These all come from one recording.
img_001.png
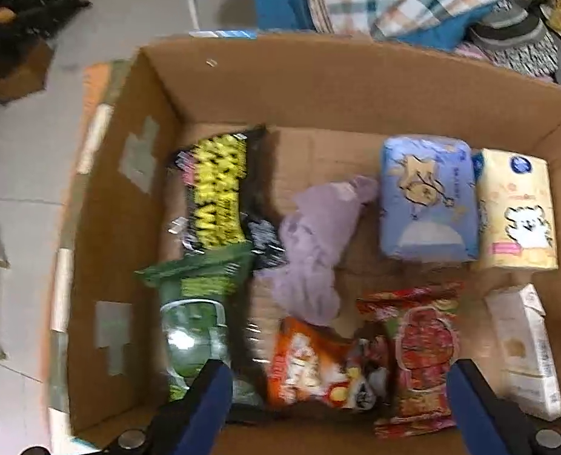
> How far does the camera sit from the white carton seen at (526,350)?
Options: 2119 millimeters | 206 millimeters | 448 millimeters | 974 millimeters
206 millimeters
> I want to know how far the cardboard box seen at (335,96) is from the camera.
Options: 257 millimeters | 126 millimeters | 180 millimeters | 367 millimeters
257 millimeters
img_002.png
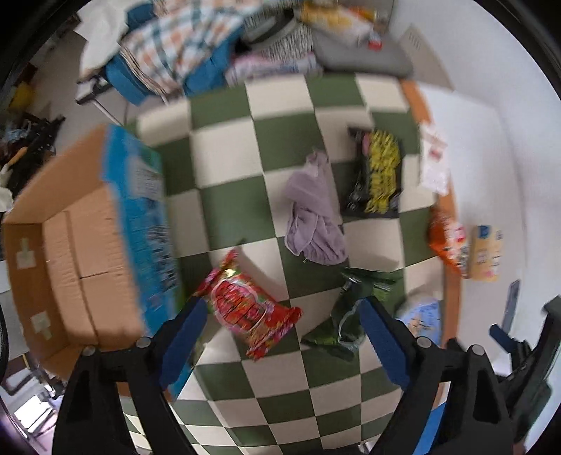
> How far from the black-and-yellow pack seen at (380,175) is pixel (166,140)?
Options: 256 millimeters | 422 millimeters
256 millimeters
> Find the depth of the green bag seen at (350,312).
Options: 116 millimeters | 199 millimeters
199 millimeters
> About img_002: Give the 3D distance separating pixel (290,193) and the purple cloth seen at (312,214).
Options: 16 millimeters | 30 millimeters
30 millimeters
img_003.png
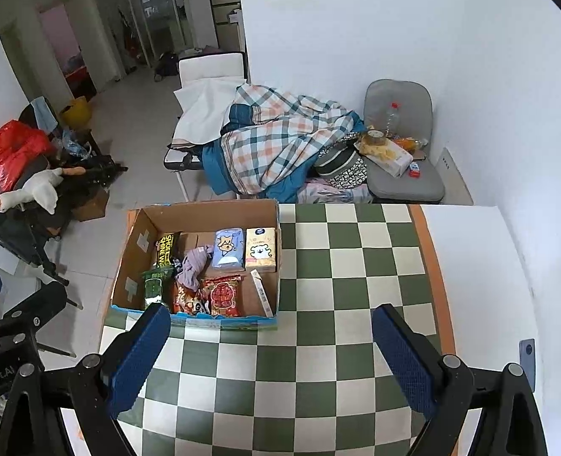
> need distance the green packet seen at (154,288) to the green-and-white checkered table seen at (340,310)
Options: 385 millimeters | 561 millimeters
385 millimeters
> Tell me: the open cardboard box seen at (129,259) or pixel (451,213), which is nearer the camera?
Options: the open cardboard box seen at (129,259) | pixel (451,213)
the open cardboard box seen at (129,259)
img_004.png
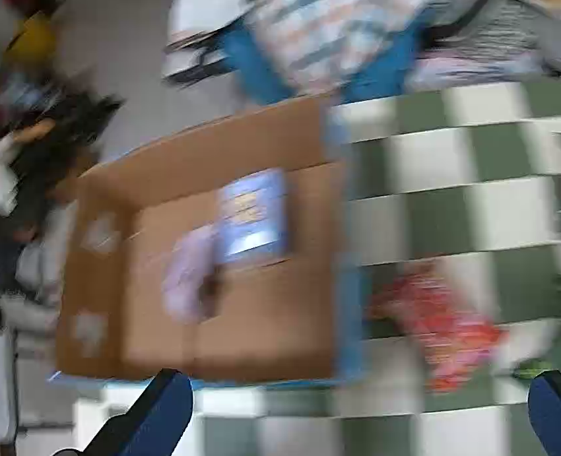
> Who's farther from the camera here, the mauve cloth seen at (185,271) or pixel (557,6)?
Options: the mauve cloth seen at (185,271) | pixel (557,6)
pixel (557,6)
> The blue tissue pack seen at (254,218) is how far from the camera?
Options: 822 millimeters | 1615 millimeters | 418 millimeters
418 millimeters
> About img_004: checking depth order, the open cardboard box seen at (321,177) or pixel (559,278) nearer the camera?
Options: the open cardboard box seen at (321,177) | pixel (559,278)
pixel (559,278)
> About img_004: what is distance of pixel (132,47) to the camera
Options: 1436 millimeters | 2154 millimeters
2154 millimeters
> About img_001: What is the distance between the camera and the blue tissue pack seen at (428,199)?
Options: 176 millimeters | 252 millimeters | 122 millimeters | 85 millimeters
252 millimeters
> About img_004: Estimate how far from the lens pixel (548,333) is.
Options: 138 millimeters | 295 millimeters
295 millimeters
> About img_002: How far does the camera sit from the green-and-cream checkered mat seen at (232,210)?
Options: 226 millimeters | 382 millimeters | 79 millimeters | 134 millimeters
226 millimeters
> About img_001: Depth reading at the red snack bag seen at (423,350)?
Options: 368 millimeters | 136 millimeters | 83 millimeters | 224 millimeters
224 millimeters
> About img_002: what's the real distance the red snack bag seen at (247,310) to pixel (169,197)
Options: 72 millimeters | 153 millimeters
153 millimeters
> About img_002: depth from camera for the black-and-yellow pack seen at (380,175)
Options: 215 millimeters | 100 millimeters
215 millimeters
